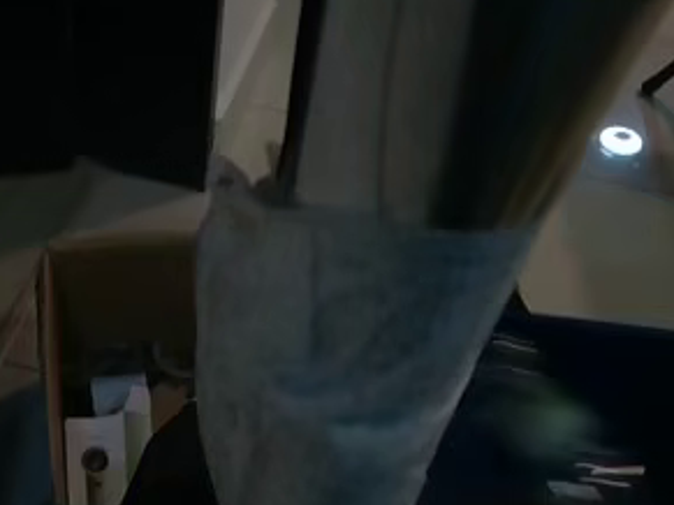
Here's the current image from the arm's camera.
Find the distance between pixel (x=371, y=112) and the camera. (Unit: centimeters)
5.7 centimeters
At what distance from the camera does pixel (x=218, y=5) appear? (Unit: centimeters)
90.5 centimeters
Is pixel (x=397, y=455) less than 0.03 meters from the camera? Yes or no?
no
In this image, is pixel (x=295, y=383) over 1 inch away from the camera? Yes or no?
yes
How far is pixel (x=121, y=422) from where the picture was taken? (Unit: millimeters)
732 millimeters
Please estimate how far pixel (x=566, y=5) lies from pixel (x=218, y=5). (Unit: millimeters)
892 millimeters
